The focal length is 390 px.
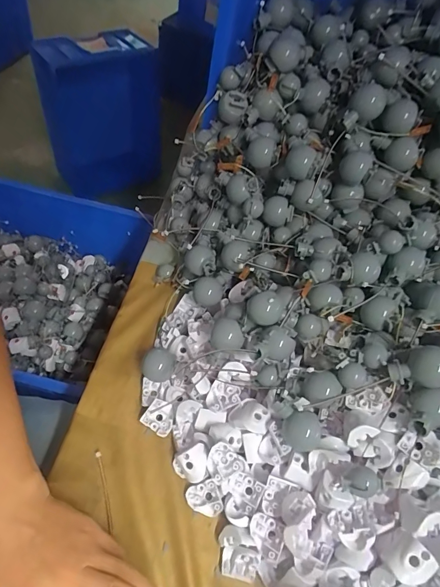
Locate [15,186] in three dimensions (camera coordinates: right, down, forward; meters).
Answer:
(-0.451, -0.234, 0.847)

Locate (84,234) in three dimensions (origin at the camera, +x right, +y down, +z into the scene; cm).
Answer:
(-31.0, -13.3, 87.6)

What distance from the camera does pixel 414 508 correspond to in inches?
12.43

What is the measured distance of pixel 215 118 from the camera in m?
0.56

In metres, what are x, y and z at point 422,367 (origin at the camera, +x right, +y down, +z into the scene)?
(0.183, 0.067, 0.353)

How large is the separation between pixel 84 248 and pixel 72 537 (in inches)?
28.39

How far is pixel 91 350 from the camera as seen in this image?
2.327ft

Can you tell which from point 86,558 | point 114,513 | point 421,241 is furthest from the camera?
point 421,241

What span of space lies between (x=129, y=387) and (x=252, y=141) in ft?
1.10

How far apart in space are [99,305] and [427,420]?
56.4cm

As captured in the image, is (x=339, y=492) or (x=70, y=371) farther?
(x=70, y=371)

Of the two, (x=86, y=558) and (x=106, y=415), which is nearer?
(x=86, y=558)

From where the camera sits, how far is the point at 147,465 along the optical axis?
37.8 centimetres

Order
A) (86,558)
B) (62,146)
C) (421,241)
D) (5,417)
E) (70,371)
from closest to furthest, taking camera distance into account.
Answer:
1. (86,558)
2. (5,417)
3. (421,241)
4. (70,371)
5. (62,146)

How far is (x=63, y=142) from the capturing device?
1790 mm

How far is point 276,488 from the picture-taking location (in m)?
0.35

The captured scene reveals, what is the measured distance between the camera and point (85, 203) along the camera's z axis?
2.746ft

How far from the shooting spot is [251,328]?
0.42 m

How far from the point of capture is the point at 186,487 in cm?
37.1

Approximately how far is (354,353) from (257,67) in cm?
39.1

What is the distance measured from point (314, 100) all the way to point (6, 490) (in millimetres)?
542

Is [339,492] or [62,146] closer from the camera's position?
[339,492]

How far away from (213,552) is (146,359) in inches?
7.72
